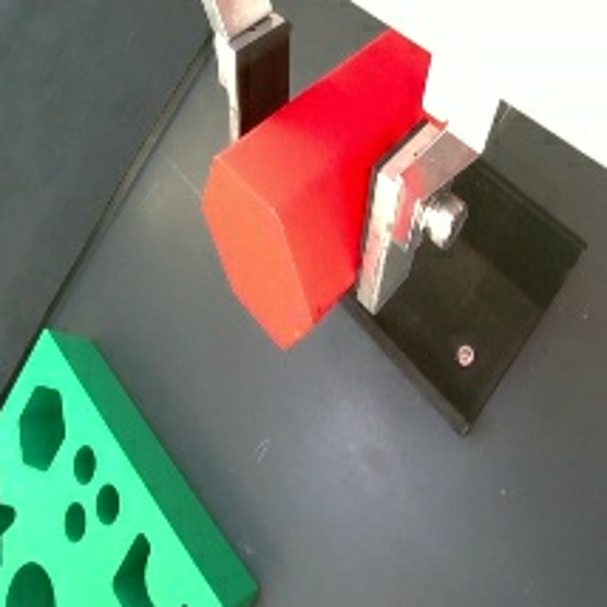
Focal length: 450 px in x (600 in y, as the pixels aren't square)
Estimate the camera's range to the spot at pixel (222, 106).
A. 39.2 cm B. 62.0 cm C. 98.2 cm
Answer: A
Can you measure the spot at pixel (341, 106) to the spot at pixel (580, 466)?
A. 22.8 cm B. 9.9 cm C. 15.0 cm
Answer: A
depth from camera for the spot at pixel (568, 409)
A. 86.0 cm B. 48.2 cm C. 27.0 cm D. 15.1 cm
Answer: C
